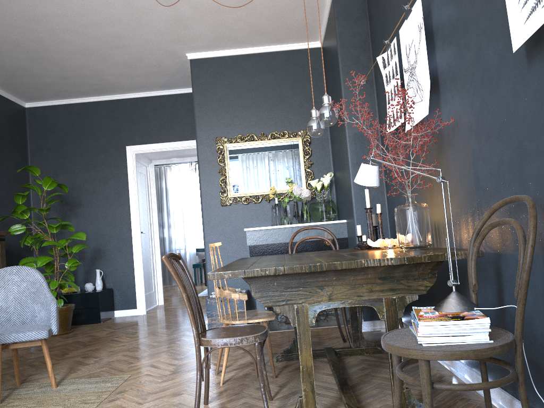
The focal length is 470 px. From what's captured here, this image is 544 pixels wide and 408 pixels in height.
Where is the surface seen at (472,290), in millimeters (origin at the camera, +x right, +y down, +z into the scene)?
(770, 305, 1808)

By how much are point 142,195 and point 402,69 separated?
4.63 m

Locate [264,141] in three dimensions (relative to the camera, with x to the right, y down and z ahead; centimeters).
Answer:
(-8, -77, 521)

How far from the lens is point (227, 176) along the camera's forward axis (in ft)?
17.0

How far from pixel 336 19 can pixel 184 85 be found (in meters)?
2.74

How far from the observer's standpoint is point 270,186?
5.06 m

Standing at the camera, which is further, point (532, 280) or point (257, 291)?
point (257, 291)

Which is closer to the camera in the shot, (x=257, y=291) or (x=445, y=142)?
(x=257, y=291)

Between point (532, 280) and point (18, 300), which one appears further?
point (18, 300)

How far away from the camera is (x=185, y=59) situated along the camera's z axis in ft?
17.9

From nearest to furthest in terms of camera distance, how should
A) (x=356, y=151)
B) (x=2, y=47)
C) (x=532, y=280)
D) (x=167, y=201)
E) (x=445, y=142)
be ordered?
(x=532, y=280) < (x=445, y=142) < (x=356, y=151) < (x=2, y=47) < (x=167, y=201)

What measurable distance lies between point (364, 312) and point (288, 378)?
1387 millimetres

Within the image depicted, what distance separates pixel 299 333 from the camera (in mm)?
2060

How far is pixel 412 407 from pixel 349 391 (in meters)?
0.37

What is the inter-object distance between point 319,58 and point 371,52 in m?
1.22

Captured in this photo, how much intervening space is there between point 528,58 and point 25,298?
10.6 ft

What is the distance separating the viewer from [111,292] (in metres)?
6.20

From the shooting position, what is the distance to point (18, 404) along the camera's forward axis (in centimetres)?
277

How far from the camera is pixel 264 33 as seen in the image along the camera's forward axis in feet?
16.2

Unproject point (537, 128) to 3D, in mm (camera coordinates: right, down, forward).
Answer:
(941, -295, 1671)

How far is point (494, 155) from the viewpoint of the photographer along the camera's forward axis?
2.01m

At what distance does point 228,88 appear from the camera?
529 centimetres

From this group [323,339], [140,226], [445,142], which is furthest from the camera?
[140,226]
